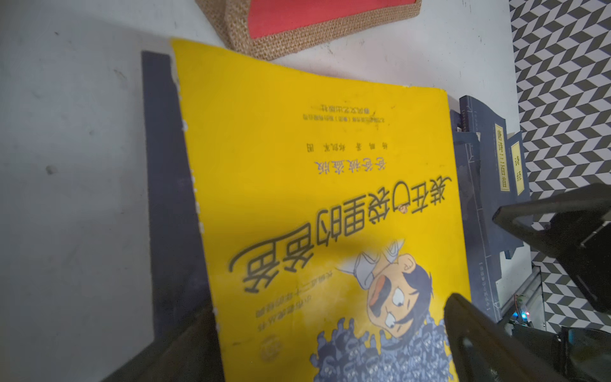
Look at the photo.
Taking depth into account, the surface at (551,205) and the surface at (467,100) are sixteen centimetres apart.
Between the surface at (516,33) and the surface at (201,206), the object deeper in the scene is the surface at (516,33).
The segment joining the surface at (545,187) and the surface at (516,33) has a length of forty-one centimetres.
As the crow flies, the surface at (433,367) to the surface at (120,318) is seventeen centimetres.
